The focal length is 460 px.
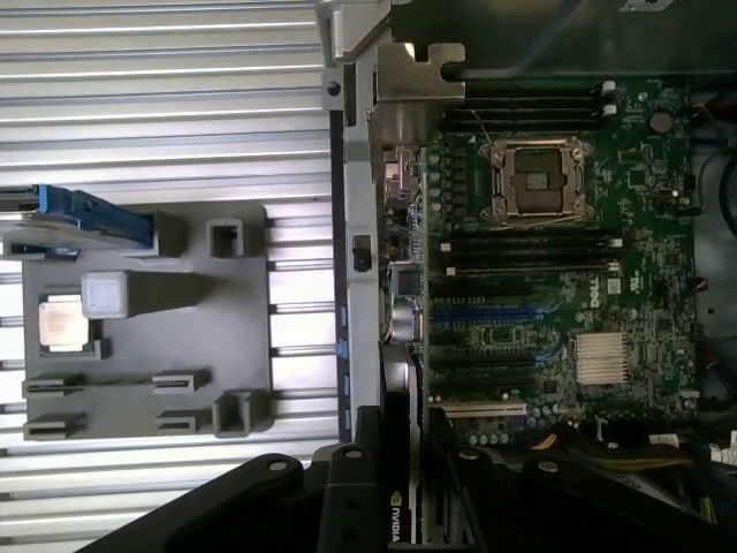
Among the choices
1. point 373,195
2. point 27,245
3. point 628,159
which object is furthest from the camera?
point 628,159

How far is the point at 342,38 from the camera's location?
0.827 feet

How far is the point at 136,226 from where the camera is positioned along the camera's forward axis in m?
0.348

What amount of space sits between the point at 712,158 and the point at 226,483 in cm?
48.6

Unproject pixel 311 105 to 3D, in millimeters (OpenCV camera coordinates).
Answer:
(-53, -161, 414)

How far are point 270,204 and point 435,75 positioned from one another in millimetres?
300

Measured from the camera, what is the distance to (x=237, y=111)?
414 millimetres

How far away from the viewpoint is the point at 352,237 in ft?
0.810

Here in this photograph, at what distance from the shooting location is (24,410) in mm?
411

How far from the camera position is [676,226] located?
0.404 m

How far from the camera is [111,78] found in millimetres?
411

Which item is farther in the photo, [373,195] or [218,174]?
[218,174]

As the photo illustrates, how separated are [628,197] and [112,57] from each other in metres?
0.483

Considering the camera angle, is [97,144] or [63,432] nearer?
[63,432]

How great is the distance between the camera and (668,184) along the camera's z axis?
0.403 meters

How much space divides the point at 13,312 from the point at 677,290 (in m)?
0.600

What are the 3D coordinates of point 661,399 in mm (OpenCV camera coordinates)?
(262, 106, 404)
